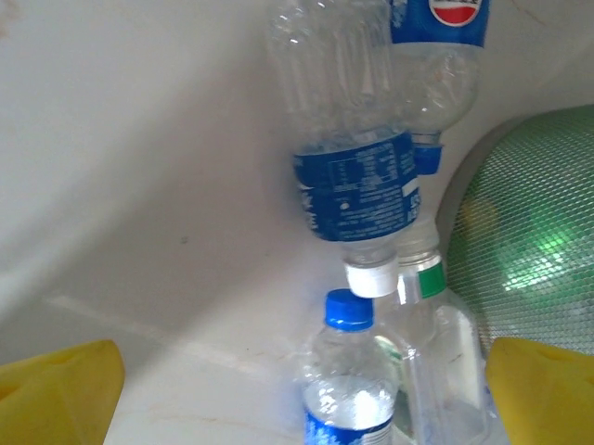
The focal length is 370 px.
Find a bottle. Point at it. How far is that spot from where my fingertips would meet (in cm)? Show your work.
Where the fingertips would meet: at (303, 357), depth ≈ 9.4 cm
Bottle: at (349, 375), depth ≈ 23.0 cm
Ahead = object depth − fingertip depth = 23.0 − 9.4 = 13.6 cm
Right of the fingertips ≈ 3.1 cm
Down from the fingertips ≈ 6.3 cm
Total distance = √(ahead² + right² + down²) = √(13.6² + 3.1² + 6.3²) = 15.3 cm
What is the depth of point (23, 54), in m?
0.158
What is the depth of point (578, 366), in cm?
7.4
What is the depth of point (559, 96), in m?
0.301
